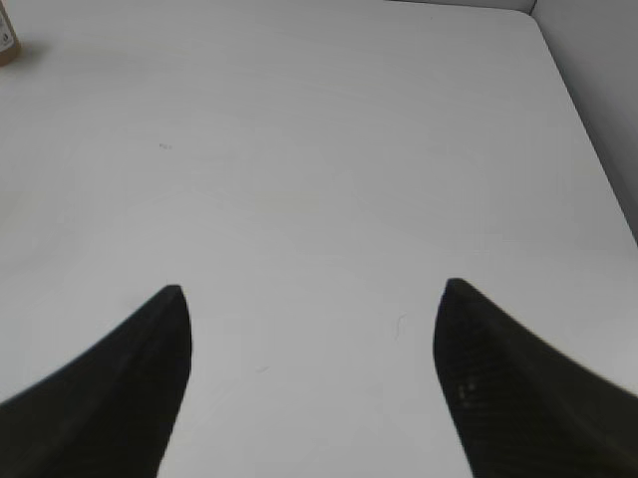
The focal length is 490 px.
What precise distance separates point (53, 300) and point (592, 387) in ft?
1.141

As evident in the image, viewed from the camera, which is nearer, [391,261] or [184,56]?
[391,261]

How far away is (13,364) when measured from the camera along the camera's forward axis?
0.310 meters

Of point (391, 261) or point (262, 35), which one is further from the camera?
point (262, 35)

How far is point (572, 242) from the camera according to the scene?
39.9 centimetres

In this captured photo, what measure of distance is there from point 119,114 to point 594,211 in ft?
1.419

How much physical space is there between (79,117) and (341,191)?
0.251 m

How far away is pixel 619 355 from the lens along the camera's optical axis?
0.342 meters

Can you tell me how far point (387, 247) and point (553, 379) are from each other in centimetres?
30.6

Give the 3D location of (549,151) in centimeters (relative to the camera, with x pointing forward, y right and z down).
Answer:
(46.3, 21.5, -6.5)

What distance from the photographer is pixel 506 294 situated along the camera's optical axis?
1.198 ft

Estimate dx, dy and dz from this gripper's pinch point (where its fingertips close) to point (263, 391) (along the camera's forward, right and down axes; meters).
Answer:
(0.188, -0.035, 0.083)

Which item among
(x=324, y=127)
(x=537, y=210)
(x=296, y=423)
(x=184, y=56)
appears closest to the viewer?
(x=296, y=423)

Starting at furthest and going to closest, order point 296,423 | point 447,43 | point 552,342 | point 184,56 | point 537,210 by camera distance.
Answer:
point 447,43, point 184,56, point 537,210, point 552,342, point 296,423

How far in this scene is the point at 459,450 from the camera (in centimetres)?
29.7

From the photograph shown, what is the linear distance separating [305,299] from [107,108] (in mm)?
272

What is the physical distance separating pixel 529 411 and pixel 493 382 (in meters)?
0.013

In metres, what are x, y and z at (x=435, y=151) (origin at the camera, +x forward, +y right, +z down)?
(0.453, 0.105, -0.064)

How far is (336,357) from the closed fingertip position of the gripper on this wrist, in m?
0.216

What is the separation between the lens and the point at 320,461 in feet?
0.944

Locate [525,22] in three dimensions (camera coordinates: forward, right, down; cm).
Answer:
(60.3, 25.0, -24.3)

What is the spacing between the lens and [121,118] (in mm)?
455

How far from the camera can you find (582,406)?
7.0cm

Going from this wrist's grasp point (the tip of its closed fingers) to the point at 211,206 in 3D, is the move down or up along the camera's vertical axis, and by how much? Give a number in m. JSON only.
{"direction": "up", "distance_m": 0.037}

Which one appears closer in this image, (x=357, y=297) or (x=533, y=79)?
(x=357, y=297)

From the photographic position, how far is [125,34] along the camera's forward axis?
1.756 ft

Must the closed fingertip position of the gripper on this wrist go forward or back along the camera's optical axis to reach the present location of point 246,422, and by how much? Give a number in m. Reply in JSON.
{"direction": "forward", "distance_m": 0.177}
